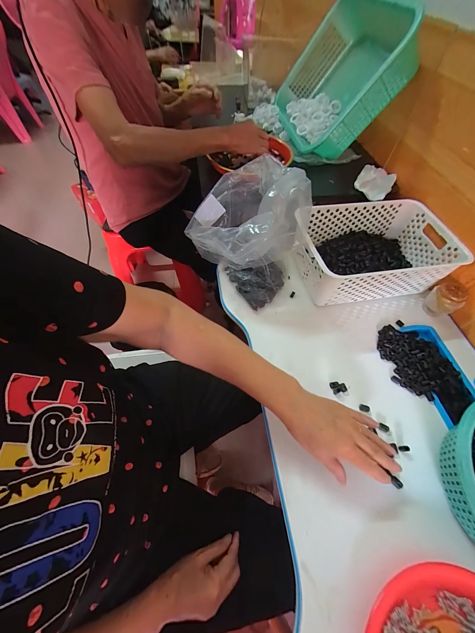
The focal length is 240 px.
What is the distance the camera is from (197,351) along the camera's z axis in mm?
330

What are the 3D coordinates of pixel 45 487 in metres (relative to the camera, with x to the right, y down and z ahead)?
(-0.154, 0.137, 0.194)

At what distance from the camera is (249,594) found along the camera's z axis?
1.373ft

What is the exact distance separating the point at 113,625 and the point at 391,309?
689 millimetres

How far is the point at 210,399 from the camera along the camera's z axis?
533 millimetres

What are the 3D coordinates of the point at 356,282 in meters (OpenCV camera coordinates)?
(0.226, -0.064, 0.456)

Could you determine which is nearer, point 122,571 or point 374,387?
point 122,571

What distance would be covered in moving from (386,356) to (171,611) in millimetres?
510

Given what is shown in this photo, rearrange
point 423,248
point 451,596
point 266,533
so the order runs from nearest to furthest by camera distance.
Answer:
point 451,596 → point 266,533 → point 423,248

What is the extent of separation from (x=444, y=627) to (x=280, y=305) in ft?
1.569

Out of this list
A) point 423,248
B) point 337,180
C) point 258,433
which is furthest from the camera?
point 258,433

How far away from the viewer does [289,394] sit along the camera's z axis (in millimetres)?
328

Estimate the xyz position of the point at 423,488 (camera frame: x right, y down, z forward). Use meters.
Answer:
(0.273, 0.253, 0.354)

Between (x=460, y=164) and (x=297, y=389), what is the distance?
62.2 cm

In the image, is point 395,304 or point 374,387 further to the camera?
point 395,304

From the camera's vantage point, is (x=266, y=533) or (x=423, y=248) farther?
(x=423, y=248)

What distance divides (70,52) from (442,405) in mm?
1030

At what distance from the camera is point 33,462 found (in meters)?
0.184

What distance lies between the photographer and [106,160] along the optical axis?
706mm

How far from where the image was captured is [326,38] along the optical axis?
0.857 meters

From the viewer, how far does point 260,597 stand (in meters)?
0.414

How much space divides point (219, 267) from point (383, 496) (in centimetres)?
50.4

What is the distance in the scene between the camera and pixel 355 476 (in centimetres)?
36.4
